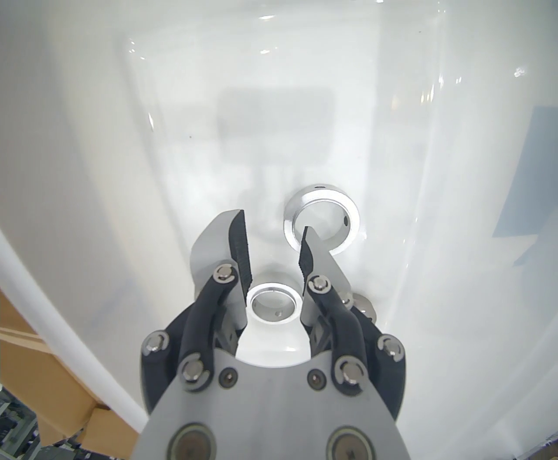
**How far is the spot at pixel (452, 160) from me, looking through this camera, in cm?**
13 centimetres.

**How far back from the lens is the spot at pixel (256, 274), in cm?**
18 centimetres.

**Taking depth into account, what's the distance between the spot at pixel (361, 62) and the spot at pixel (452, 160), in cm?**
8 centimetres.

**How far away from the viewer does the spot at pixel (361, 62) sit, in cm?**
11 centimetres.

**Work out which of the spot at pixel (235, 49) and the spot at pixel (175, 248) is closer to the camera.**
The spot at pixel (235, 49).

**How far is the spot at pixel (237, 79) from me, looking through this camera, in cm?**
11 centimetres.

